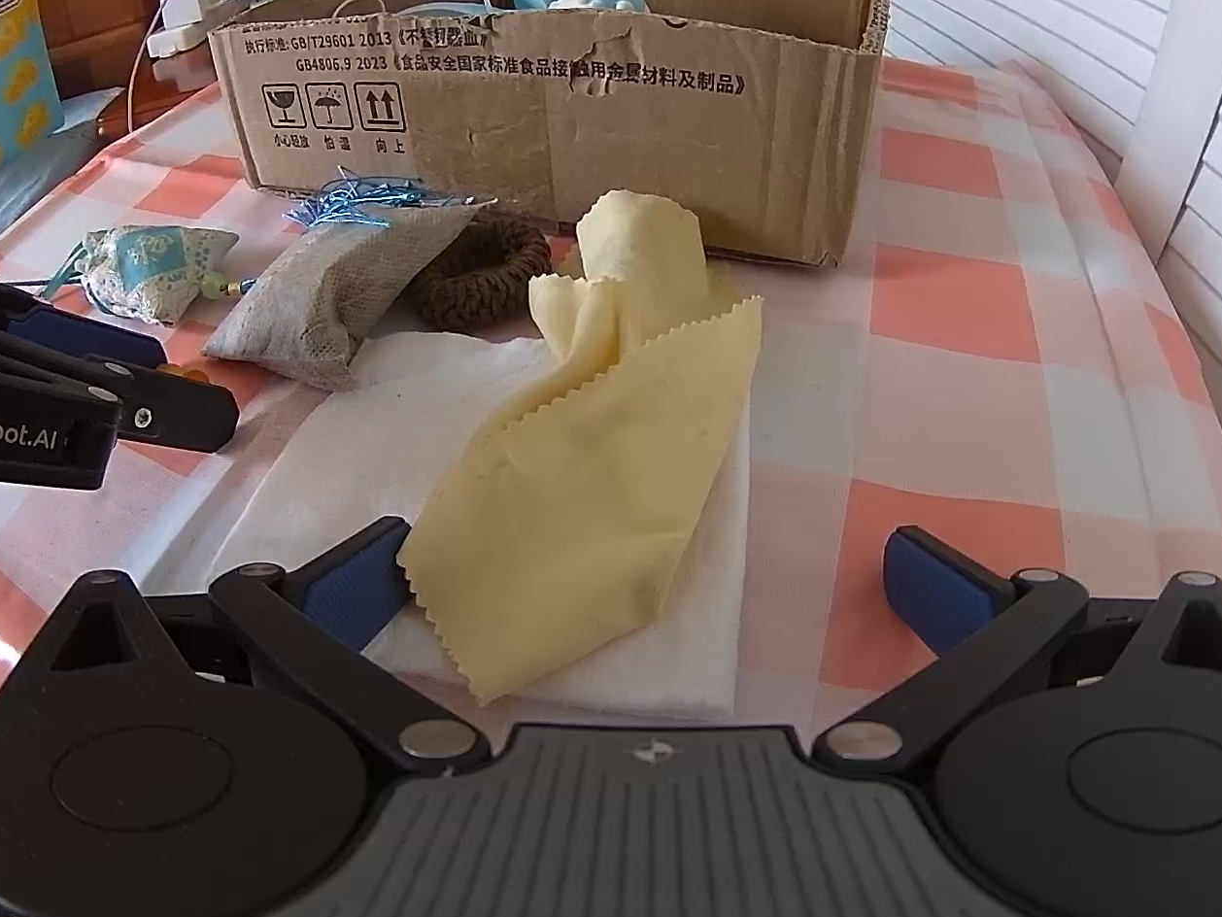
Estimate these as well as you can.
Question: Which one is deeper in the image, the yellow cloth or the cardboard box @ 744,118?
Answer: The cardboard box

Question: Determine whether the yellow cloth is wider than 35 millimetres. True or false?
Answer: True

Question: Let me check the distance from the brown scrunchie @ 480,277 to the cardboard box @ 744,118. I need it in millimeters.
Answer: Roughly 89 millimetres

